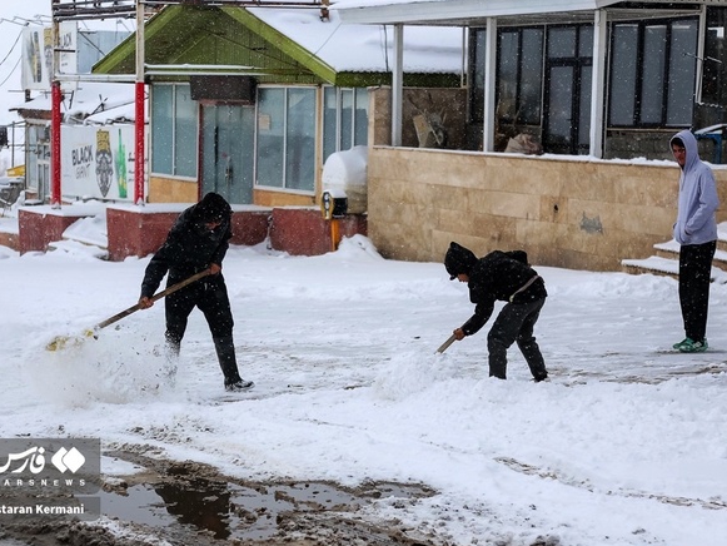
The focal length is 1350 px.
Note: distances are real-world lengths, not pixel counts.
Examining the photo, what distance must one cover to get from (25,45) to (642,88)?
857 inches

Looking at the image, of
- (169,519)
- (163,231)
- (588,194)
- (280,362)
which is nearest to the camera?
(169,519)

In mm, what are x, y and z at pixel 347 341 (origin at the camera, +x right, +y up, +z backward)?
(-145, -606, -12024)

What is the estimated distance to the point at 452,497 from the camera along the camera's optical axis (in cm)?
650

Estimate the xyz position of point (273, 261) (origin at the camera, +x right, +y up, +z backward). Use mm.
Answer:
(-1287, 170, -19323)

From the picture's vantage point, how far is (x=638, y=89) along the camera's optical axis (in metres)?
19.4

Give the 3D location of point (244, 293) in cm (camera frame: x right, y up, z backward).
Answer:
(-135, -23, -1532)

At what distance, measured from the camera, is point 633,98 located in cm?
1953

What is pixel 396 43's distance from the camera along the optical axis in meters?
20.8

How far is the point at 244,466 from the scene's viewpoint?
7242 mm

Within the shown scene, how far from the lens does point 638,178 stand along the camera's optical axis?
15.5 metres

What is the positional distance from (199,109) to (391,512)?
2235 cm

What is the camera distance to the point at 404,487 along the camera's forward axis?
22.1ft

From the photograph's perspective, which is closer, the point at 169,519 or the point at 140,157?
the point at 169,519

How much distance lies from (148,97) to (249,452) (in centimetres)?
2394

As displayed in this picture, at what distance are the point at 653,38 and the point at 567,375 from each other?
34.6ft

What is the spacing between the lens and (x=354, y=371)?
10.4 m

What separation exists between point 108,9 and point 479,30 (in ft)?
21.4

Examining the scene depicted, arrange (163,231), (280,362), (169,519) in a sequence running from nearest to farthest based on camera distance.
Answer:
(169,519)
(280,362)
(163,231)

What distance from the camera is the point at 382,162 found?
2012cm

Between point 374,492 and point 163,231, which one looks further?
point 163,231

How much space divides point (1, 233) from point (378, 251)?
10.1 m

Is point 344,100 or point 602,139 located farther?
point 344,100
